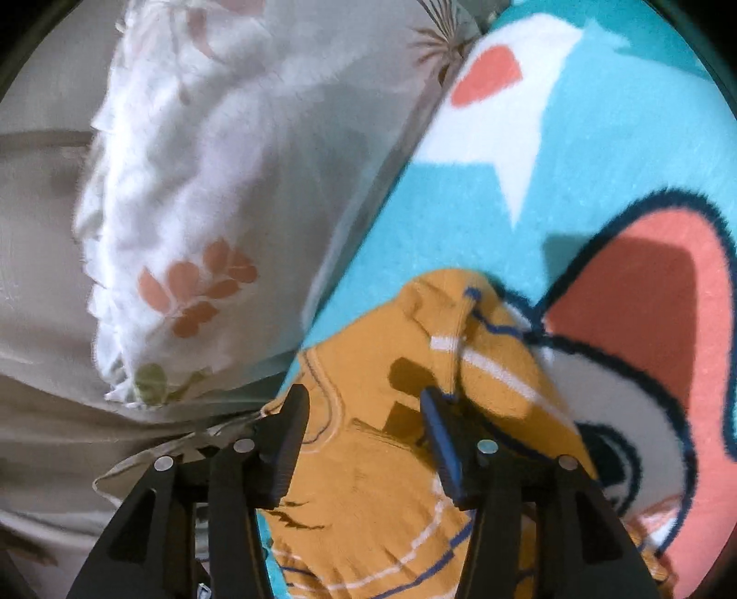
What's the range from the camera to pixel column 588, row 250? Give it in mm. I'd say 93mm.
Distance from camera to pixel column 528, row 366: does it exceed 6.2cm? yes
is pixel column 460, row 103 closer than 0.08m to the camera no
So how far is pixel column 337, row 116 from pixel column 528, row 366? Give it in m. Straight line: 0.147m.
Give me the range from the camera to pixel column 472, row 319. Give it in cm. Around 10.8cm.
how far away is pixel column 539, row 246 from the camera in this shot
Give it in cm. Its depth is about 11.1cm.
